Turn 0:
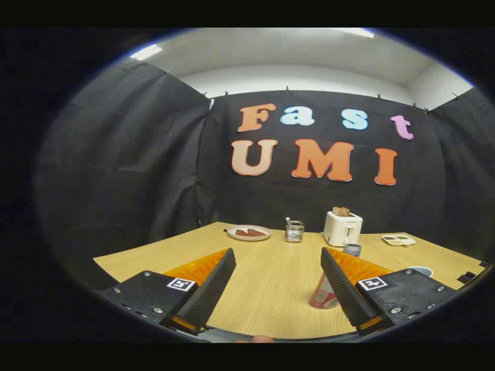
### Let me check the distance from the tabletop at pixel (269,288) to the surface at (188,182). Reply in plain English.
The vector from the tabletop at pixel (269,288) to the surface at (188,182) has a length of 87.2 cm.

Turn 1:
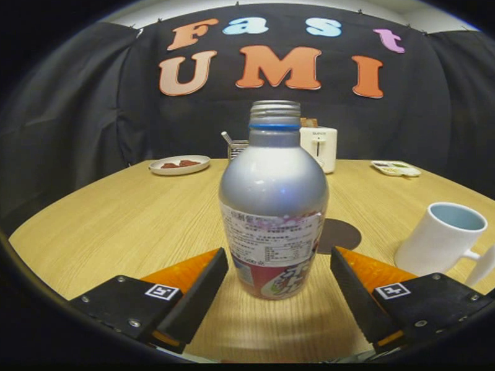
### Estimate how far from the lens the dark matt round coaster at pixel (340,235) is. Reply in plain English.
The distance between the lens and the dark matt round coaster at pixel (340,235) is 22.4 cm.

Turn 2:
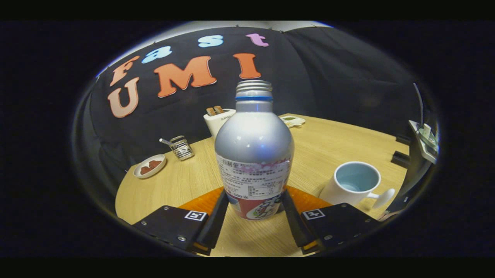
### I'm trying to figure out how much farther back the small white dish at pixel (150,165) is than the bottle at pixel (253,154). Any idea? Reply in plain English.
Taking the bottle at pixel (253,154) as the reference, the small white dish at pixel (150,165) is farther away by 36.8 cm.

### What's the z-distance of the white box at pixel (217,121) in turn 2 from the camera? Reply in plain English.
The distance between the camera and the white box at pixel (217,121) in turn 2 comes out to 39.8 cm.

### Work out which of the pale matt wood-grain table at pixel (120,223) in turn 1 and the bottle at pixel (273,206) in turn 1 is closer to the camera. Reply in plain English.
When the pale matt wood-grain table at pixel (120,223) in turn 1 and the bottle at pixel (273,206) in turn 1 are compared by distance to the camera, the closer is the bottle.

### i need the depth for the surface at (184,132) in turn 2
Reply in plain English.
The distance between the camera and the surface at (184,132) in turn 2 comes out to 58.8 cm.

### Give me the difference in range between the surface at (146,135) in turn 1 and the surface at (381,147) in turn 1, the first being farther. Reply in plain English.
Measured from the camera, the surface at (146,135) in turn 1 sits behind the surface at (381,147) in turn 1 by 19.5 cm.

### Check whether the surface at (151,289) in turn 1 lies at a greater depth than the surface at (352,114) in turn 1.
No.

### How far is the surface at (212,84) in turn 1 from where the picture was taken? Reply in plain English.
Along the camera's viewing axis, the surface at (212,84) in turn 1 is 67.8 cm out.

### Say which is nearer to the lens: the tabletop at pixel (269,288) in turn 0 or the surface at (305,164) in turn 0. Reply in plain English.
Of the tabletop at pixel (269,288) in turn 0 and the surface at (305,164) in turn 0, the one in front from the camera's view is the tabletop at pixel (269,288) in turn 0.

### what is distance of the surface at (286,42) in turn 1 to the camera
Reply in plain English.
The surface at (286,42) in turn 1 is at a depth of 54.9 cm.

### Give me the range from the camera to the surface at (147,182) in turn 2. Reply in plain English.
The estimated depth of the surface at (147,182) in turn 2 from the camera is 34.6 cm.

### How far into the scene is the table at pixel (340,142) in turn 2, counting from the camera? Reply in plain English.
Judging by eye, the table at pixel (340,142) in turn 2 is 30.4 cm from the camera.

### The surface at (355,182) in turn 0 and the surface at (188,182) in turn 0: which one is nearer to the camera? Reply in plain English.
Of the surface at (355,182) in turn 0 and the surface at (188,182) in turn 0, nearest the camera position is the surface at (355,182) in turn 0.

